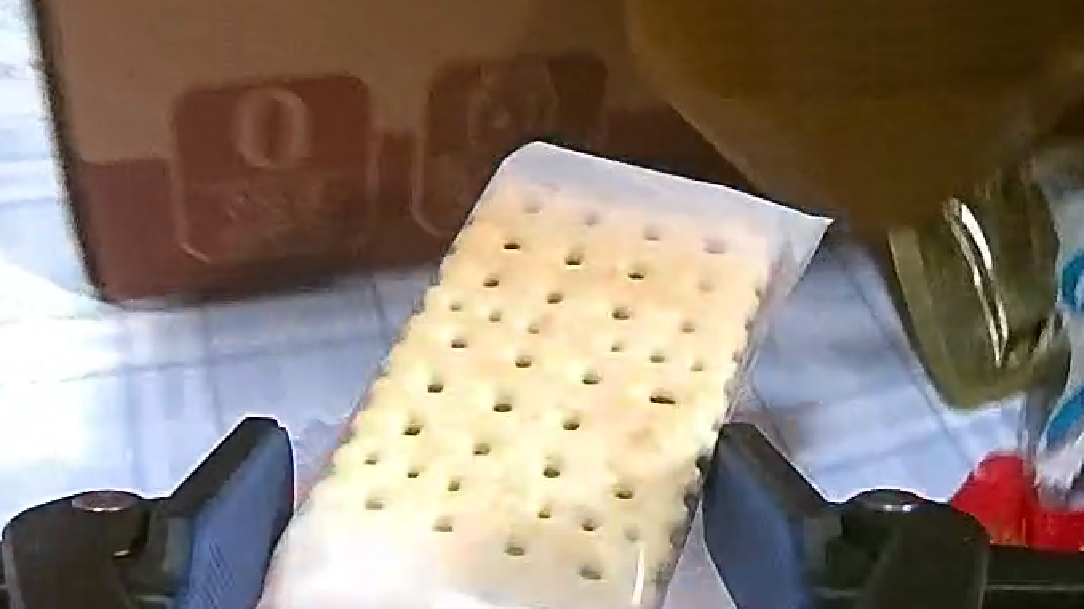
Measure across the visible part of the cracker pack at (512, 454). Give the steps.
Real span: about 4.4 cm
Endpoints: (364, 396), (690, 525)
Apparent span = sqrt((690 - 364)^2 + (525 - 396)^2) = 351 px
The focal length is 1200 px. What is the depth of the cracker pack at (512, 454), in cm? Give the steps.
Depth = focal length * real span / apparent span = 1200 * 4.4 / 351 = 15.0 cm
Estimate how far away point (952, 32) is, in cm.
20.1
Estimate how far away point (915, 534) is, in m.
0.092
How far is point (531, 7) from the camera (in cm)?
19.2
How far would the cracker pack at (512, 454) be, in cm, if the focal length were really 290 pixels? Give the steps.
Depth = focal length * real span / apparent span = 290 * 4.4 / 351 = 3.6 cm
